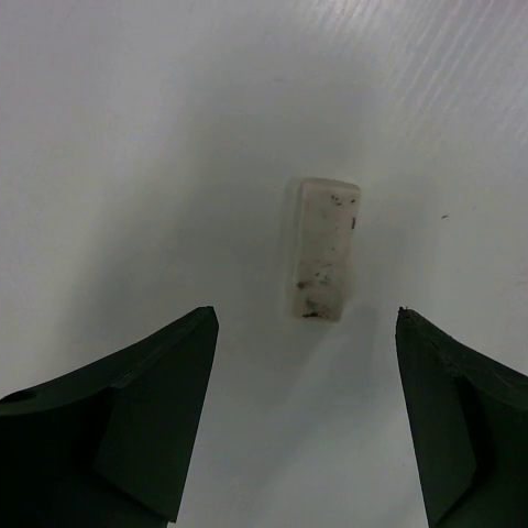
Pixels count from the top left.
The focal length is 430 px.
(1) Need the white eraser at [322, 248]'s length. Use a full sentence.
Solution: At full length, the white eraser at [322, 248] measures close to 2.1 inches.
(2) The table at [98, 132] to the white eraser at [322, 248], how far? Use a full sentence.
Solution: Taking depth into account, the table at [98, 132] and the white eraser at [322, 248] are 3.5 inches apart.
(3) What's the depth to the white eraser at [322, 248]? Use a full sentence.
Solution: In camera coordinates, the white eraser at [322, 248] has a depth of 6.3 inches.
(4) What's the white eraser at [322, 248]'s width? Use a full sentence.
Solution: The real-world width of the white eraser at [322, 248] is close to 0.8 inches.
